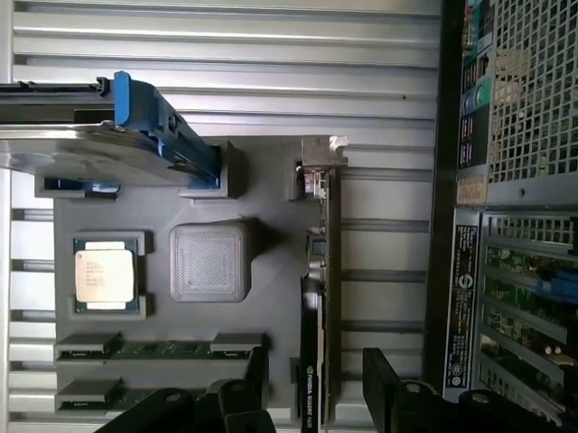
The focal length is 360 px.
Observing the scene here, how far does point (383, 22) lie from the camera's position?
26.3cm

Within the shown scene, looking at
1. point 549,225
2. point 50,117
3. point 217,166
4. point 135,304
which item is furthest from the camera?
point 135,304

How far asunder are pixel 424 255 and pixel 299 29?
7.66 inches

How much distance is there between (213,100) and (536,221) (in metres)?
0.225

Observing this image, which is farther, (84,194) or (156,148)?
(84,194)

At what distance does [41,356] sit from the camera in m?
0.274

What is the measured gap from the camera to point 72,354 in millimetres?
242

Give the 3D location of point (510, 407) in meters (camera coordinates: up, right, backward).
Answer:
(-0.047, 0.056, -0.088)

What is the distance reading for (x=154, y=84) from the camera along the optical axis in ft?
0.876

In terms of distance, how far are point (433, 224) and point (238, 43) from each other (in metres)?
0.196

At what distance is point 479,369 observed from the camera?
24.4cm

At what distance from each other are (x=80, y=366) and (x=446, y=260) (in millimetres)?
266

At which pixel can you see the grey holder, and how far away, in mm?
[271, 194], 263 mm

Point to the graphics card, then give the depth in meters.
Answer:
(323, 289), 0.195 meters

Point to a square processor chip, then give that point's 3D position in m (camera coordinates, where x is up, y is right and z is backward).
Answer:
(103,275), at (-0.038, -0.129, -0.247)

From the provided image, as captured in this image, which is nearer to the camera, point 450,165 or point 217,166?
point 217,166

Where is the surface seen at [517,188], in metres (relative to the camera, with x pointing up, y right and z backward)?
(0.017, 0.119, -0.183)

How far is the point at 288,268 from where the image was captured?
0.868 ft

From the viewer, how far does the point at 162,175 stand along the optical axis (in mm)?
205

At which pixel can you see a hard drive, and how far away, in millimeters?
(89, 143), 125 millimeters

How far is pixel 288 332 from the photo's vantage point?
26.5cm
